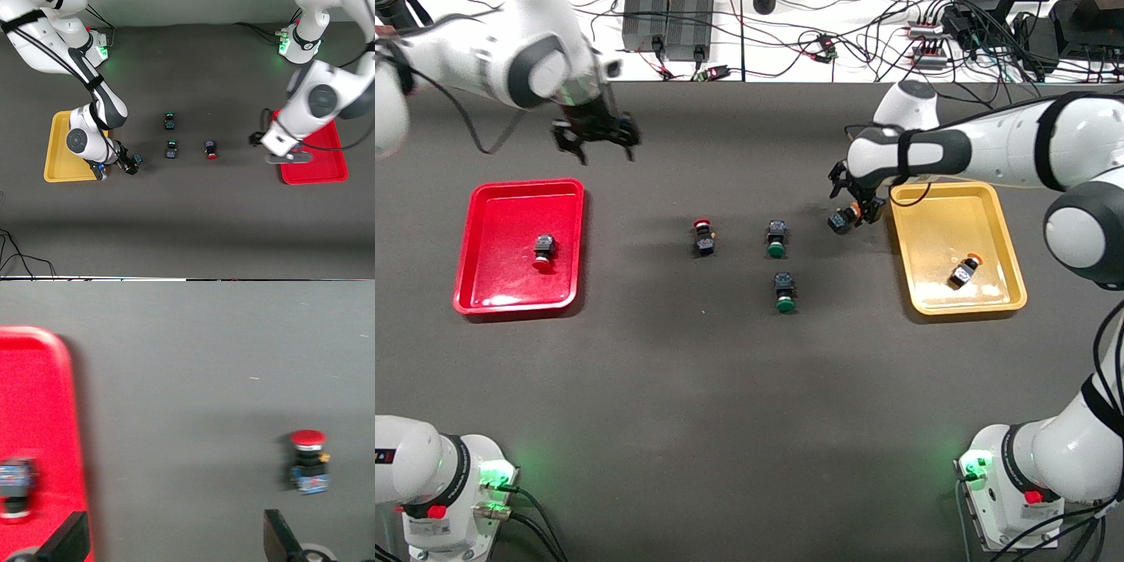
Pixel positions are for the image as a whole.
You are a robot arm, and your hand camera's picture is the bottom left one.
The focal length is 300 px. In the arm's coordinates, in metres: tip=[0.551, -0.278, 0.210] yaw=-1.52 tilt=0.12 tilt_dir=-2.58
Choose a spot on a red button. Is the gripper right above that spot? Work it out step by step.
Red button: at (15, 487)
Where the gripper would land: (178, 435)
Error right in the picture ~ -0.189 m
Error up in the picture ~ -0.047 m
Picture right, in the arm's axes = (cos(yaw), sin(yaw)) = (cos(-1.52), sin(-1.52)) = (0.051, -0.999)
Picture up, in the arm's axes = (-sin(yaw), cos(yaw)) = (0.999, 0.051)
Move = error right * picture right + error up * picture up = -0.189 * (0.051, -0.999) + (-0.047) * (0.999, 0.051) = (-0.057, 0.186) m
Goal = tip + move = (0.551, -0.278) + (-0.057, 0.186) = (0.494, -0.092) m
Length of the move = sqrt((-0.057)**2 + 0.186**2) = 0.195 m
Lined up (within 0.02 m)? 0.195 >= 0.02, so no
